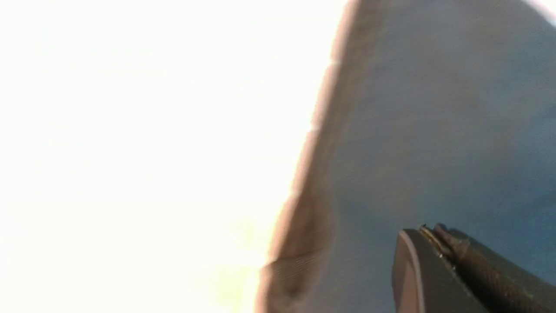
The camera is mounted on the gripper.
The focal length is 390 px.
Find which of the point at (533, 151) and the point at (58, 171) lies farther from the camera.
=> The point at (533, 151).
Tell me the distance from the viewpoint to the point at (123, 38). Roughly is fine. Don't use digits.
=> Eighteen centimetres.
Depth to the point at (461, 88), please. Roughly is fine. Don't use digits.
=> Twenty-three centimetres.
From the camera, how far is the point at (331, 283)? Roughly is fine. Don't use digits.
=> Twenty-two centimetres.
